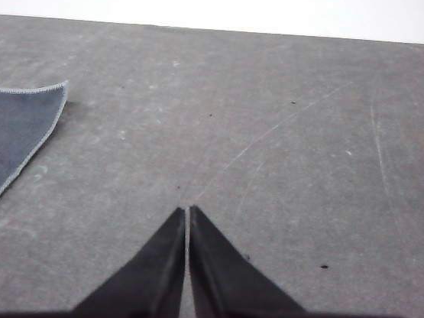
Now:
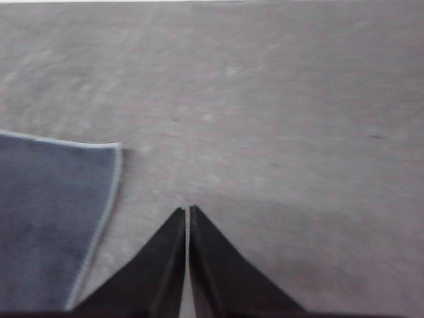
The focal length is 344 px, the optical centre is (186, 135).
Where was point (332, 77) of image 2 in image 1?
[260, 71]
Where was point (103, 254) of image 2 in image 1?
[37, 167]
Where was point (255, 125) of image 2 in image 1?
[195, 93]
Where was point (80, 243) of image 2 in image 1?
[13, 158]
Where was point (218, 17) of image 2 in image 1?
[166, 35]
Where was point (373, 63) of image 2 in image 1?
[292, 66]
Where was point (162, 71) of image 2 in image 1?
[112, 59]
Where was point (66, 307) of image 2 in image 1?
out of view
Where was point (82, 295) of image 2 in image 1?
[9, 194]
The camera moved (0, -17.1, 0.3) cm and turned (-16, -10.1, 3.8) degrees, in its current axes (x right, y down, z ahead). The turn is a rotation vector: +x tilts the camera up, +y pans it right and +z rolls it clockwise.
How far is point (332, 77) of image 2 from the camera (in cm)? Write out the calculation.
Same point in image 1: (260, 71)
Lens distortion: small
Corrected for the turn = (260, 71) rotated by (16, 10.1, -3.8) degrees = (330, -52)
Parallax in y = -52 - 77 = -129 px
Pixels from centre = -52 - 135 = -187 px
Depth = (focal length * move down - pixels from centre * move ahead) / parallax = (344 * (-17.1) - (-187) * 0.3) / (-129) = (-5882.4 - (-56.1)) / (-129) = -5826.3 / (-129) = 45.2 cm
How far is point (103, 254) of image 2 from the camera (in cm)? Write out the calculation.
Same point in image 1: (37, 167)
Lens distortion: small
Corrected for the turn = (37, 167) rotated by (16, 10.1, -3.8) degrees = (103, 78)
Parallax in y = 78 - 254 = -176 px
Pixels from centre = 78 - 135 = -57 px
Depth = (focal length * move down - pixels from centre * move ahead) / parallax = (344 * (-17.1) - (-57) * 0.3) / (-176) = (-5882.4 - (-17.1)) / (-176) = -5865.3 / (-176) = 33.3 cm
